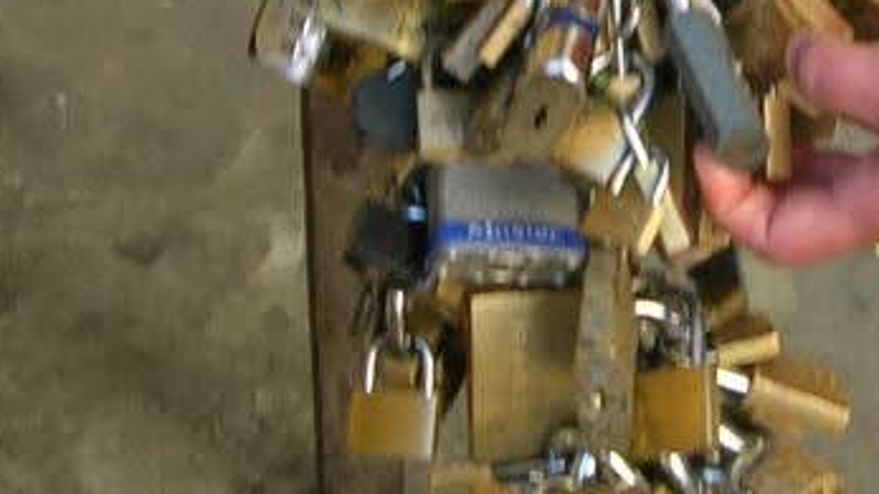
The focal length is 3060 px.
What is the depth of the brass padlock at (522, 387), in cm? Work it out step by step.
Endpoints: (523, 290), (520, 463)
Physical size ≈ 6.9 cm
Apparent size = √((523 − 520)² + (463 − 290)²) = 173 px
Distance from the camera = focal length × physical size / apparent size = 3060 × 6.9 / 173 = 122.0 cm
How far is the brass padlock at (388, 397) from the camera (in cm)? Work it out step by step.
Endpoints: (387, 347), (387, 463)
Physical size ≈ 4.8 cm
Apparent size = 463 − 347 = 116 px
Distance from the camera = focal length × physical size / apparent size = 3060 × 4.8 / 116 = 126.6 cm
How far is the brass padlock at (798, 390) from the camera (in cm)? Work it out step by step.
Endpoints: (747, 403), (849, 404)
Physical size ≈ 4.3 cm
Apparent size = √((849 − 747)² + (404 − 403)²) = 102 px
Distance from the camera = focal length × physical size / apparent size = 3060 × 4.3 / 102 = 129.0 cm
